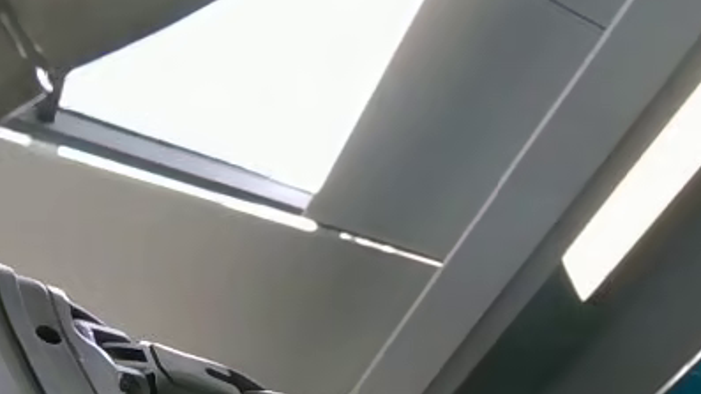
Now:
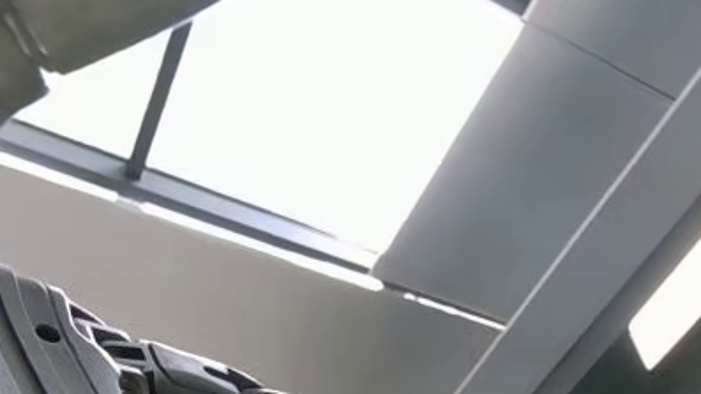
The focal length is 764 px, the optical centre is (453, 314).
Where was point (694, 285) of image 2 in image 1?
[625, 215]
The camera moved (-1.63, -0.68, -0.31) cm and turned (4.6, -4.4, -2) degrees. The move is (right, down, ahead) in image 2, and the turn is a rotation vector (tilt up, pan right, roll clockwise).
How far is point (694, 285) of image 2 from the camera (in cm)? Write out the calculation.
Match in image 1: (625, 215)
Lens distortion: small
Without the rotation = (625, 215) rotated by (-4.6, 4.4, 2) degrees = (689, 283)
Shift in x = 689 − 694 = -5 px, too small to triangulate
Estimated depth ≈ 210.3 cm
